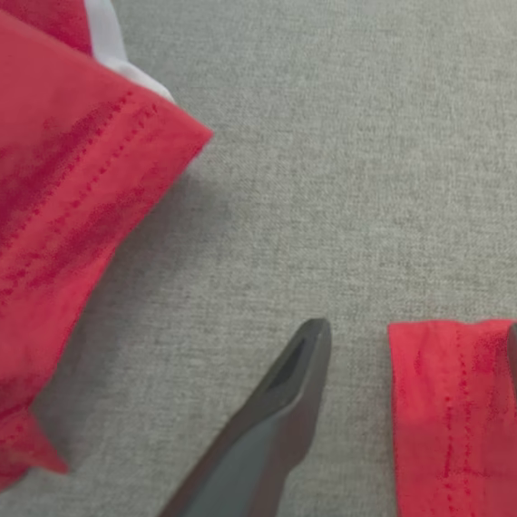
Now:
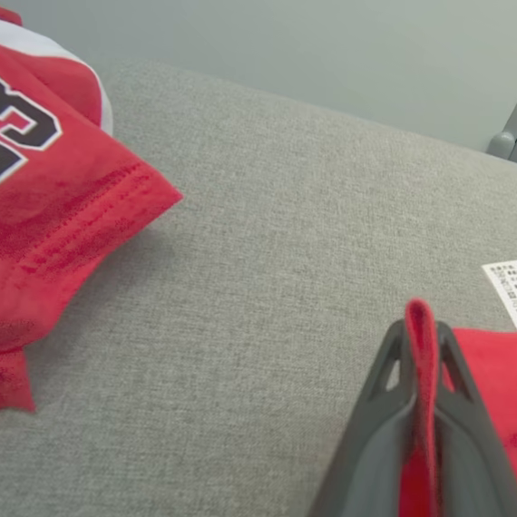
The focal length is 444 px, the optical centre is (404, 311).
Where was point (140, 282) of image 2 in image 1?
[188, 264]
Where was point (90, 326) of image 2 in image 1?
[129, 337]
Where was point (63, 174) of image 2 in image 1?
[3, 135]
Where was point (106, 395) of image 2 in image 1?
[156, 441]
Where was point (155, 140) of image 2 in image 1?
[198, 44]
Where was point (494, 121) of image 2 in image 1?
out of view
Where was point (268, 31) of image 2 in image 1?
out of view
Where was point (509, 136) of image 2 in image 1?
out of view
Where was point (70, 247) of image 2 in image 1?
[55, 246]
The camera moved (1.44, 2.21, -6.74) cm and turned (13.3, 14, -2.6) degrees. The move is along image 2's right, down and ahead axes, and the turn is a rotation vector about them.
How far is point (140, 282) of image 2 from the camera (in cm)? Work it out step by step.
Same point in image 1: (188, 264)
Lens distortion: small
With the camera's turn undone = (188, 264) rotated by (-13.3, -14, 2.6) degrees = (33, 355)
Shift in x = 33 − 140 = -107 px
Pixels from centre = 33 − 404 = -371 px
Depth = (focal length × move right − pixels from centre × move ahead) ÷ shift = (444 × 1.44 − (-371) × (-6.74)) ÷ (-107) = (639.36 − 2500.54) ÷ (-107) = -1861.18 ÷ (-107) = 17.4 cm
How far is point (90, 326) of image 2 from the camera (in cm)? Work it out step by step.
Same point in image 1: (129, 337)
Lens distortion: too large to triangulate
Estimated depth ≈ 15.9 cm
